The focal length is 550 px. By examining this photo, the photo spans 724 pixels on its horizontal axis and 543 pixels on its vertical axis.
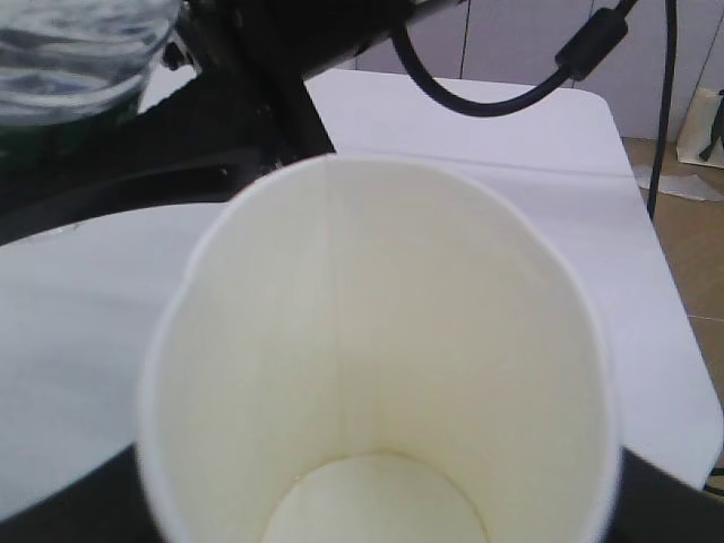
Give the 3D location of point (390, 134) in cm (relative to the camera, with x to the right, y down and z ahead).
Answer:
(2.4, -9.7, 45.5)

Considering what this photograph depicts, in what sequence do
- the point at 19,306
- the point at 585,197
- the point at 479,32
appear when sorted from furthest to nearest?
1. the point at 479,32
2. the point at 585,197
3. the point at 19,306

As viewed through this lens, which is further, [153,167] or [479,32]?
[479,32]

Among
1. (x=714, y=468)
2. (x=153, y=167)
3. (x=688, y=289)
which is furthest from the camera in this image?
(x=688, y=289)

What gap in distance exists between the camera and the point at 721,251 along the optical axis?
4.627 ft

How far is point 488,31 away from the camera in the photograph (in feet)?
5.513

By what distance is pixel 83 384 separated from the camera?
247 millimetres

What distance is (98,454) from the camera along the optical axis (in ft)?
0.717

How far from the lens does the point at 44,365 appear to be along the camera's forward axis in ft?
0.837

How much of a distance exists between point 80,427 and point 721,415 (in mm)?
267

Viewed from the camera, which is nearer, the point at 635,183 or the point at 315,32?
the point at 315,32

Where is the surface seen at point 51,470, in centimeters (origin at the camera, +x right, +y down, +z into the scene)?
(-11.8, 8.2, 21.3)

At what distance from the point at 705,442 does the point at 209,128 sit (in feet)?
0.736

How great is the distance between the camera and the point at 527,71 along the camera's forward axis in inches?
68.29

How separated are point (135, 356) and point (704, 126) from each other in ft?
6.399

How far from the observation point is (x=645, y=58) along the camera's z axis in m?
1.628

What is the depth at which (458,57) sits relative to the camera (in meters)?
1.732

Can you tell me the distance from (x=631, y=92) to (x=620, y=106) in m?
0.053

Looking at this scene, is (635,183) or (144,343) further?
(635,183)

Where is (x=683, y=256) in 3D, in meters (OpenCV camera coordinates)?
(0.801, 0.008, 1.398)

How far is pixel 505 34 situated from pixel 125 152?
5.706ft

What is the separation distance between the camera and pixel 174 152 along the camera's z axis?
0.137 metres

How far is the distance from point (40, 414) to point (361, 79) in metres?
0.420
